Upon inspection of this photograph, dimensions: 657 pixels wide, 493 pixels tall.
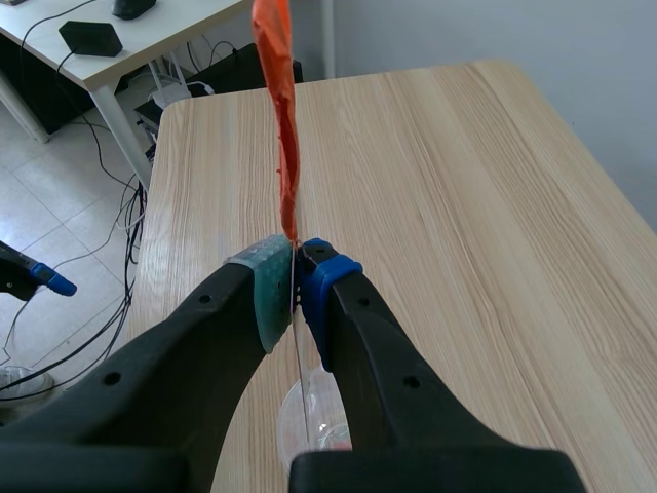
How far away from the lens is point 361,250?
47.3 centimetres

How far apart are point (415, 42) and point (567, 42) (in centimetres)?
48.3

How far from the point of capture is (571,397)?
1.187ft

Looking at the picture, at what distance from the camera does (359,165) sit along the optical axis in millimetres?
559

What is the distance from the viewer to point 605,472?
0.325 m

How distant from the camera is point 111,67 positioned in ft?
2.520

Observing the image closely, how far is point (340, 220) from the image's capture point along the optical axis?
1.644 feet

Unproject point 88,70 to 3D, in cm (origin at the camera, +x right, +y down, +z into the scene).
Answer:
(-47.2, -33.4, 75.9)

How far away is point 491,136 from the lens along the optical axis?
1.915 ft

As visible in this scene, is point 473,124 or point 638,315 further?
point 473,124

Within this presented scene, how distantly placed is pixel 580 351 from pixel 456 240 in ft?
0.557

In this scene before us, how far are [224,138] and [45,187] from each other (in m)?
1.495

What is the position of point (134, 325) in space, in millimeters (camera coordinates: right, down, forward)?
(-215, 87, 429)

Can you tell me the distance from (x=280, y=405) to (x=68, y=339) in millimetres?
1203

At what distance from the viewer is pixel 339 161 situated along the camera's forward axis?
22.30 inches

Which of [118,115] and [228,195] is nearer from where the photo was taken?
[228,195]

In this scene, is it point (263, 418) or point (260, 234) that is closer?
point (263, 418)

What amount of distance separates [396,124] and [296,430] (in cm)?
44.8

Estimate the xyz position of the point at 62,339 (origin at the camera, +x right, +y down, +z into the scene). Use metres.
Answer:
(-0.868, 0.302, 1.261)

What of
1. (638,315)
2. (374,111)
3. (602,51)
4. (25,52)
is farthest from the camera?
(25,52)

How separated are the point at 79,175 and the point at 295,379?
1745 millimetres

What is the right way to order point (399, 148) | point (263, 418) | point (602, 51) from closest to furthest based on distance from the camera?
point (263, 418) → point (399, 148) → point (602, 51)

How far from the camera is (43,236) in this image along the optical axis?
4.952 feet
